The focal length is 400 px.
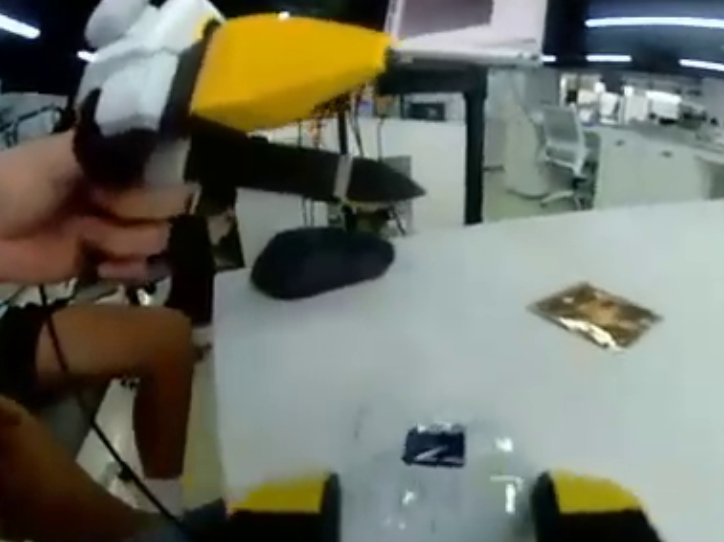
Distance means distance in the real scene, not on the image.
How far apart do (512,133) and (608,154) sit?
123.4 centimetres

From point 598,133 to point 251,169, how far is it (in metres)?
3.22

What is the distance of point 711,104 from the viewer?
10.028 ft

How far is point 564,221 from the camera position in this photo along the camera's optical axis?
15.22 inches

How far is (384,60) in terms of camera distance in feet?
0.26

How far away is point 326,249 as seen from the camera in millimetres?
273

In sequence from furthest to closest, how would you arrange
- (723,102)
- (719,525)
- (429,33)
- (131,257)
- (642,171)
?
(723,102) → (642,171) → (429,33) → (131,257) → (719,525)

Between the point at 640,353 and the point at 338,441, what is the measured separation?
0.16m

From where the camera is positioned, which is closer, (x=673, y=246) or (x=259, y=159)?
(x=259, y=159)

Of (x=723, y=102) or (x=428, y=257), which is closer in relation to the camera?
(x=428, y=257)

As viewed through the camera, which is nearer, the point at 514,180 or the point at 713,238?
the point at 713,238

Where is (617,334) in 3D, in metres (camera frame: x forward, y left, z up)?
(0.188, -0.140, -0.034)

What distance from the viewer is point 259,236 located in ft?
5.75

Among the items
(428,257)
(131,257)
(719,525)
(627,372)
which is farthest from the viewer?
(428,257)

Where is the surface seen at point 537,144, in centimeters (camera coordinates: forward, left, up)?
(332.7, -156.0, 120.0)

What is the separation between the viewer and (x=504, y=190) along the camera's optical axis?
12.431 feet

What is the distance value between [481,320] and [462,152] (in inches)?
76.13

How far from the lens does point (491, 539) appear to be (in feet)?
0.32

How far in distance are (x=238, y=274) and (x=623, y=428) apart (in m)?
0.28

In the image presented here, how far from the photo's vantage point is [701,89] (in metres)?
3.11

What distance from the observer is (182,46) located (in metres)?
0.16

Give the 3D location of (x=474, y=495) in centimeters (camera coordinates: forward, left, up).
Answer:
(11.4, -3.5, -7.4)

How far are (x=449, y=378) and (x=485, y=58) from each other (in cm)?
37.8
